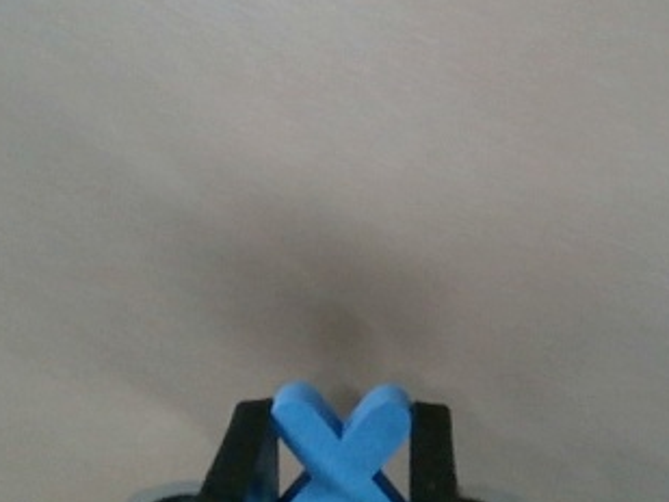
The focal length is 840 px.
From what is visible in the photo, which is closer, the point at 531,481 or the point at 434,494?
the point at 434,494

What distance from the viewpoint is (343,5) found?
0.17 meters

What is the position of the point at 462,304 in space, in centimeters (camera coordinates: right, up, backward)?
(2.7, -1.1, -17.7)

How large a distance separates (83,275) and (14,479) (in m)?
0.05

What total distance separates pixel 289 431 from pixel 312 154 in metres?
0.06

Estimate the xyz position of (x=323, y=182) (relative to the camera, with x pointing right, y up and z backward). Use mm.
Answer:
(-2, 14, -176)

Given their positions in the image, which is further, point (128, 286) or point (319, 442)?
point (128, 286)

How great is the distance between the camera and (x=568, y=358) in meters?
0.18

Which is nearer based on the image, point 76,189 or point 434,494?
point 434,494

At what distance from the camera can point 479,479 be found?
0.18 m

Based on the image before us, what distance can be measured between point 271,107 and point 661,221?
3.32 inches

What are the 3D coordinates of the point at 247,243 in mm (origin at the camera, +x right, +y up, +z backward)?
(-18, 2, -180)

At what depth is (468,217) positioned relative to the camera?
6.84 inches

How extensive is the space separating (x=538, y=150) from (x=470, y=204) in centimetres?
1.8

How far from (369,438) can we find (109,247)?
0.07 meters

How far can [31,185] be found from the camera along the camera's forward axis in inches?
7.19

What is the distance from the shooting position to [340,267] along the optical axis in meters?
0.18

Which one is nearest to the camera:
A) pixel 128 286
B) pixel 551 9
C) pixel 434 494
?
pixel 434 494

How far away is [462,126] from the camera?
17.0 cm

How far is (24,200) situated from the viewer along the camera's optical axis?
0.601 ft

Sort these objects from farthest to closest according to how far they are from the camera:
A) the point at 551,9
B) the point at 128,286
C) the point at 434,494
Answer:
the point at 128,286 > the point at 551,9 > the point at 434,494

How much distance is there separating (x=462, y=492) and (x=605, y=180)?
0.238 feet

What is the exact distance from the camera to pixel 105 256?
0.602 ft
